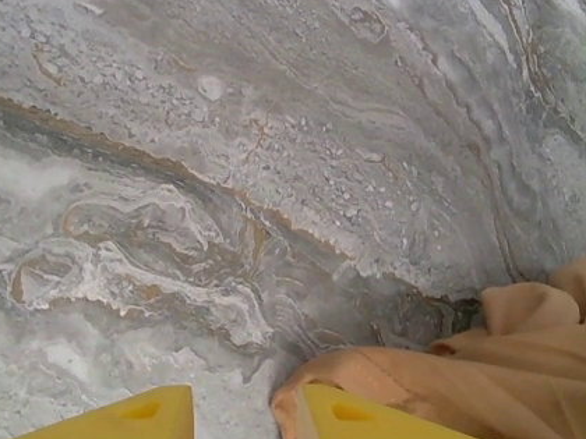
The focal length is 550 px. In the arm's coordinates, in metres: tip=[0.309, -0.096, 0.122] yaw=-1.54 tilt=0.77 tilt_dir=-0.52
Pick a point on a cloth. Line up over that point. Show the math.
Cloth: pixel (567, 382)
Spot straight below the gripper: (101, 364)
Error right in the picture ~ 0.154 m
Error up in the picture ~ -0.008 m
Picture right, in the arm's axes = (cos(yaw), sin(yaw)) = (cos(-1.54), sin(-1.54)) = (0.031, -1.000)
Picture up, in the arm's axes = (-sin(yaw), cos(yaw)) = (1.000, 0.031)
Move = error right * picture right + error up * picture up = 0.154 * (0.031, -1.000) + (-0.008) * (1.000, 0.031) = (-0.003, -0.154) m
New position = tip + move = (0.309, -0.096) + (-0.003, -0.154) = (0.306, -0.250) m
Distance to move = sqrt((-0.003)**2 + (-0.154)**2) = 0.154 m
Lined up before moving (within 0.02 m)? 0.154 >= 0.02, so no
